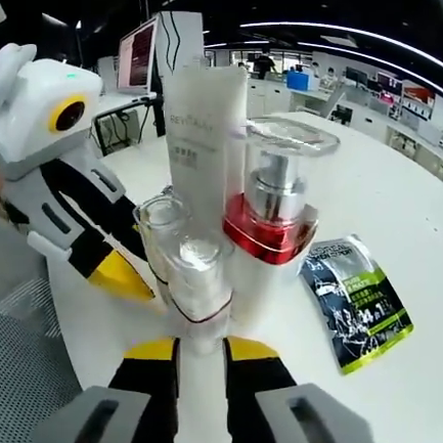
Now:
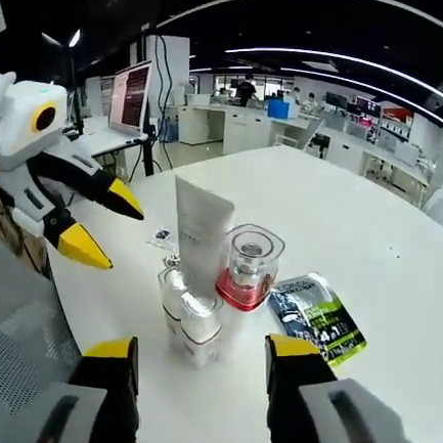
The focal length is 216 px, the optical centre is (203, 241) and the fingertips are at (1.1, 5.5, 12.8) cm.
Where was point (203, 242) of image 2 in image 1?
[203, 158]
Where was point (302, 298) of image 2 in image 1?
[339, 265]
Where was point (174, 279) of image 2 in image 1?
[158, 215]
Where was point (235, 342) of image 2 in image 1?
[258, 314]
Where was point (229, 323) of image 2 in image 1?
[246, 288]
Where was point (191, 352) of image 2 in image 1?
[190, 333]
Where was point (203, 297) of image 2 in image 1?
[200, 241]
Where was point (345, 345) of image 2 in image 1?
[389, 329]
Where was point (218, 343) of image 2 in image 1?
[228, 319]
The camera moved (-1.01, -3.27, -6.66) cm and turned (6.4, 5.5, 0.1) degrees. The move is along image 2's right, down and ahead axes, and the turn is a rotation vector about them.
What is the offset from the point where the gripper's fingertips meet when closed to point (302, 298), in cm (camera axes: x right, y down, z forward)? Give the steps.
In image 1: (339, 265)
Lens distortion: too large to triangulate
Depth ≈ 29.5 cm
Right of the camera ≈ 15.0 cm
Down from the camera ≈ 8.6 cm
Offset = (right, down, depth) − fingertips = (15.0, 8.6, 29.5) − (1.1, 5.5, 12.8) = (13.9, 3.1, 16.7) cm
Between the fingers? no
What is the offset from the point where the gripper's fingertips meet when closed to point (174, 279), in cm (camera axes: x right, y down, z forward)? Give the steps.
In image 1: (158, 215)
Lens distortion: small
With the camera's turn undone = (158, 215) rotated by (-6.4, -5.5, -0.1) degrees = (136, 239)
Shift in y = 239 − 279 = -40 px
Pixels from centre = 239 − 241 = -2 px
Depth = (focal length × move down − pixels from centre × move ahead) ÷ shift = (216 × (-3.27) − (-2) × (-6.66)) ÷ (-40) = (-706.32 − 13.32) ÷ (-40) = -719.64 ÷ (-40) = 18.0 cm
Right of the camera = (x − centre x) × depth ÷ focal length = (174 − 203) × 18.0 ÷ 216 = -2.4 cm
Down from the camera = (y − centre y) × depth ÷ focal length = (279 − 241) × 18.0 ÷ 216 = 3.2 cm
Offset = (right, down, depth) − fingertips = (-2.4, 3.2, 18.0) − (1.1, 5.5, 12.8) = (-3.5, -2.3, 5.2) cm
Between the fingers? no
